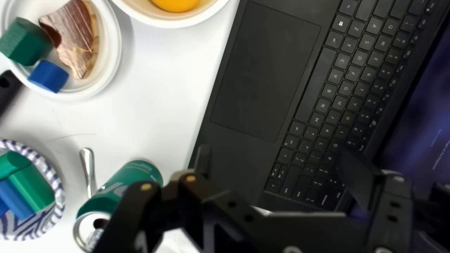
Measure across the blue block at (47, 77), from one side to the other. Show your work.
Physical size ≈ 3.2 cm
Edge pixels: (42, 87), (56, 64)
Apparent size = √((56 - 42)² + (87 - 64)²) = 27 px
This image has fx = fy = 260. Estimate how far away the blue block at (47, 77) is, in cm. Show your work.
Distance from the camera = focal length × physical size / apparent size = 260 × 3.2 / 27 = 30.8 cm
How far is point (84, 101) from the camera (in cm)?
33.2
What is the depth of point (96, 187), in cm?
36.6
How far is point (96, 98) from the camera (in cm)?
33.1
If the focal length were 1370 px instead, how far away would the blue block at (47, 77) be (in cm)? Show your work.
Distance from the camera = focal length × physical size / apparent size = 1370 × 3.2 / 27 = 162.4 cm
